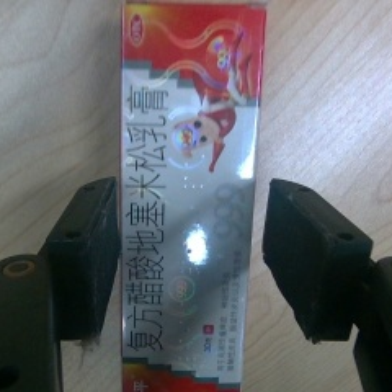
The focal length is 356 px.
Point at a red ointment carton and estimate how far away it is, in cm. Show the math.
Position in the image: (190, 188)
Edges: (122, 195), (254, 199)
Apparent size = √((254 - 122)² + (199 - 195)²) = 132 px
Actual size ≈ 3.3 cm
Distance from the camera = focal length · actual size / apparent size = 356 · 3.3 / 132 = 8.9 cm
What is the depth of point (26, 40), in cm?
11.8
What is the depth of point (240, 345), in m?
0.096
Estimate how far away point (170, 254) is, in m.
0.091
